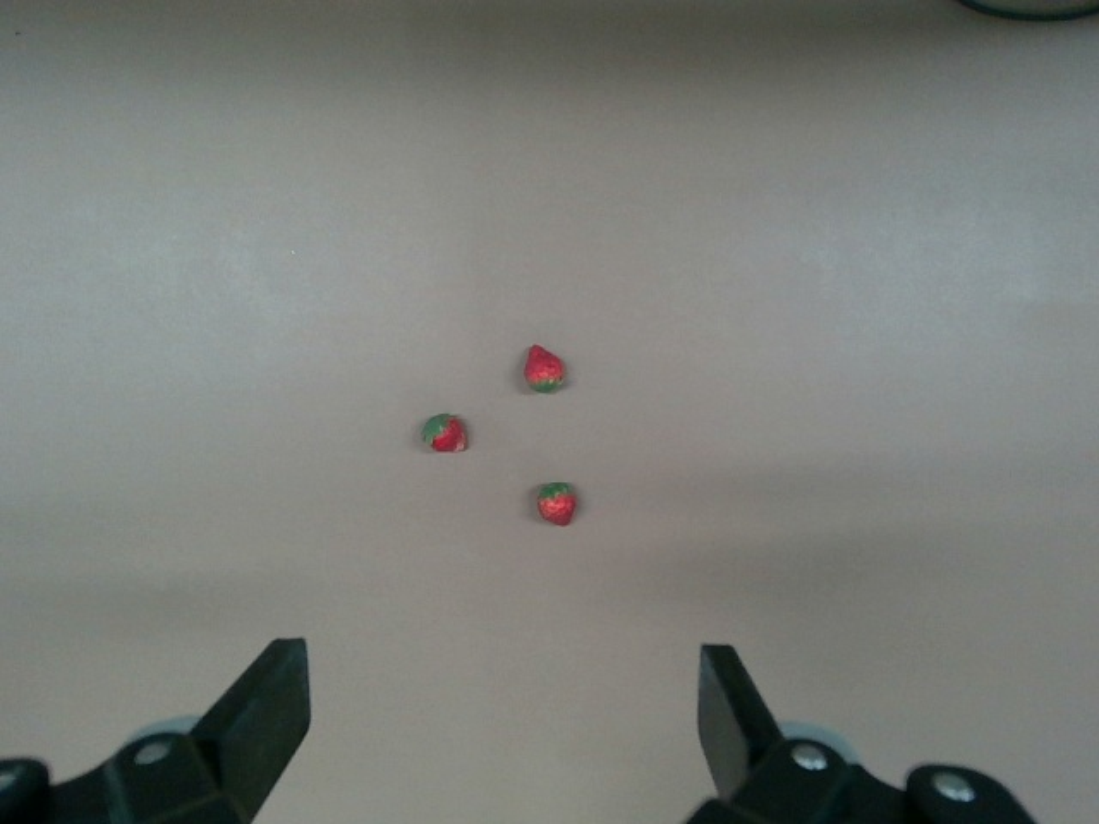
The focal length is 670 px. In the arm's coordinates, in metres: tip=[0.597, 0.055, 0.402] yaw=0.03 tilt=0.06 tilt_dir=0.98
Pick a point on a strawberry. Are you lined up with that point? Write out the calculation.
Strawberry: pixel (443, 433)
Spot straight below the gripper: (521, 451)
Gap right in the picture ≈ -0.061 m
Gap up in the picture ≈ 0.019 m
Picture right, in the arm's axes = (cos(yaw), sin(yaw)) = (cos(0.03), sin(0.03)) = (1.000, 0.030)
Picture up, in the arm's axes = (-sin(yaw), cos(yaw)) = (-0.030, 1.000)
Move = gap right × picture right + gap up × picture up = -0.061 × (1.000, 0.030) + 0.019 × (-0.030, 1.000) = (-0.062, 0.017) m
New position = tip + move = (0.597, 0.055) + (-0.062, 0.017) = (0.535, 0.072) m
Length of the move = √((-0.062)² + 0.017²) = 0.064 m
Lined up (within 0.02 m)? 0.064 ≥ 0.02, so no
